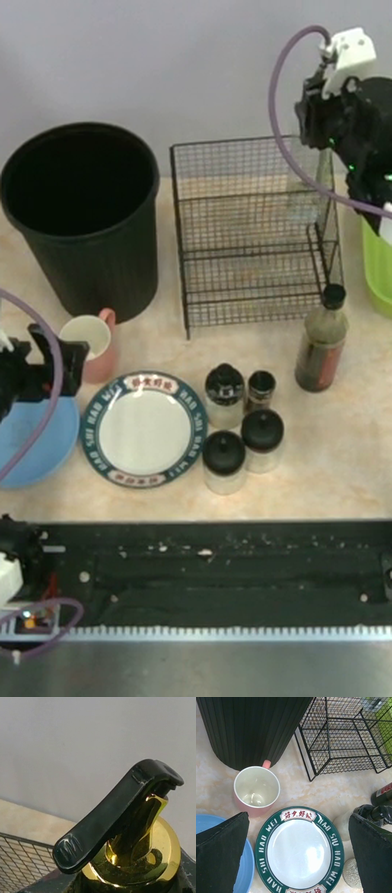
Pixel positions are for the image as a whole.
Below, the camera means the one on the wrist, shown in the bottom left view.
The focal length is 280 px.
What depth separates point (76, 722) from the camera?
0.36 metres

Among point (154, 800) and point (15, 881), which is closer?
point (154, 800)

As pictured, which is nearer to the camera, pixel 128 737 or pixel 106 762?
pixel 128 737

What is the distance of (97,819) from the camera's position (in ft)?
0.29

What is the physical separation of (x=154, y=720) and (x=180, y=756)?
0.182 ft

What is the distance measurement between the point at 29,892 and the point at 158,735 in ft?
0.88

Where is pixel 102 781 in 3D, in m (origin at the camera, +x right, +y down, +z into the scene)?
(0.008, -0.020, 0.421)

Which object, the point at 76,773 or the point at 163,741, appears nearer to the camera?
the point at 163,741

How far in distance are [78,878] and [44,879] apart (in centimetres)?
1.1

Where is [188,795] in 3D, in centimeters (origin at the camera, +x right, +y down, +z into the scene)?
(12.4, 0.1, 36.6)

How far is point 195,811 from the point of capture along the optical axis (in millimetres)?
383

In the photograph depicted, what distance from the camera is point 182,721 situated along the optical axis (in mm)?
287

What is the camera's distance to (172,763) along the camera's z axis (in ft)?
1.11

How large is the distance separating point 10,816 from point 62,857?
498mm

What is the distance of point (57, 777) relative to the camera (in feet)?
1.51

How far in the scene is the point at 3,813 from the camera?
565mm

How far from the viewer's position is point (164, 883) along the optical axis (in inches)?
3.84
